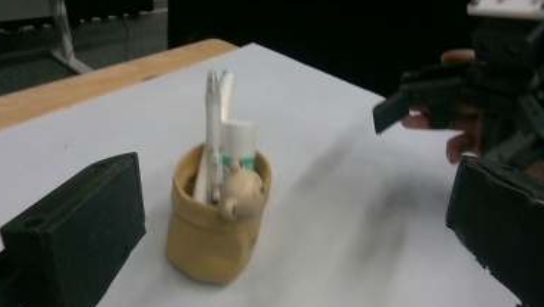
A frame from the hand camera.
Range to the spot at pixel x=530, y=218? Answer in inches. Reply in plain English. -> The range from the camera to the spot at pixel x=530, y=218 is 2.6in.
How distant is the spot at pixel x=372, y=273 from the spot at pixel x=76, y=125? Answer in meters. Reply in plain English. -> The distance of the spot at pixel x=76, y=125 from the spot at pixel x=372, y=273 is about 0.341m.
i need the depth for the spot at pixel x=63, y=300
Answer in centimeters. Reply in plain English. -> The spot at pixel x=63, y=300 has a depth from the camera of 5.9cm.
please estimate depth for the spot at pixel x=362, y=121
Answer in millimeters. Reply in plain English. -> Relative to the camera, the spot at pixel x=362, y=121 sits at a depth of 488mm.
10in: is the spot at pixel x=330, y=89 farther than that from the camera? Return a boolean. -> True
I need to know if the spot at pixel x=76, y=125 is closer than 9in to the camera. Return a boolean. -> False
